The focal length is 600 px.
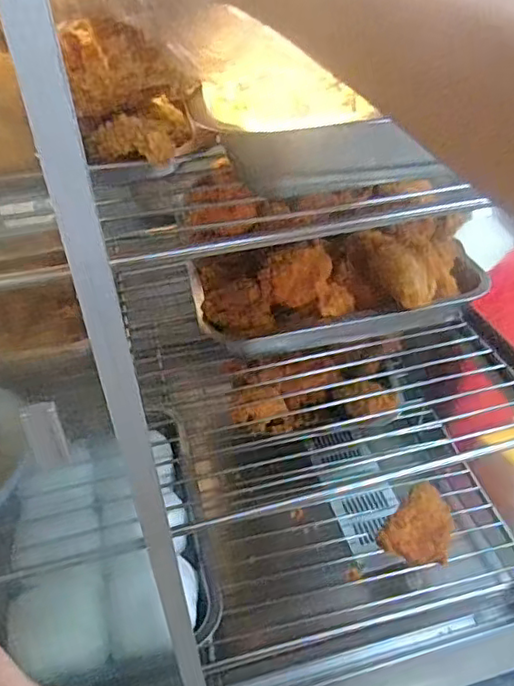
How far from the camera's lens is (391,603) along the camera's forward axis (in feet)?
1.996

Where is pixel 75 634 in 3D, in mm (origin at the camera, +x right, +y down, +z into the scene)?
(-160, 258, 524)

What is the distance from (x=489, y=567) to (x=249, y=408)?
0.320 m

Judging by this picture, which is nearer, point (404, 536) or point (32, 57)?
point (32, 57)

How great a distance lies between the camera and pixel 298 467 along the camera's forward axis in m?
0.685

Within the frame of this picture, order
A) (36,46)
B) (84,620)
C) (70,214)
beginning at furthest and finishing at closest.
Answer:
(84,620) > (70,214) > (36,46)

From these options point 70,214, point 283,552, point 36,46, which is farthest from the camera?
point 283,552

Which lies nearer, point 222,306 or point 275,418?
point 222,306

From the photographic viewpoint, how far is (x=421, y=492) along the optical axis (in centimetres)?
59.8

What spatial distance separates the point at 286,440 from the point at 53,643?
12.14 inches

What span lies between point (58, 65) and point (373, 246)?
15.42 inches

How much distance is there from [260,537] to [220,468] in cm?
9.0

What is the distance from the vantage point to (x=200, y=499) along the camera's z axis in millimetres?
655

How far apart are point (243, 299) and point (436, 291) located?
178 millimetres

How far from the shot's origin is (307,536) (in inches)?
26.46

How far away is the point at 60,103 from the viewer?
0.234m

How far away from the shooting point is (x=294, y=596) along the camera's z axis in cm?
62.5

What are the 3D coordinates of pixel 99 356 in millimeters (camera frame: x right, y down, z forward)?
(-76, 7, 297)

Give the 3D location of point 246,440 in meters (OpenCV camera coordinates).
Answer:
(-0.011, 0.112, 0.679)

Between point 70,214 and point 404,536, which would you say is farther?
point 404,536

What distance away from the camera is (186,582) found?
548mm

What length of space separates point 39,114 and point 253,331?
0.350m

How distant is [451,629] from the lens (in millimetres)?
577
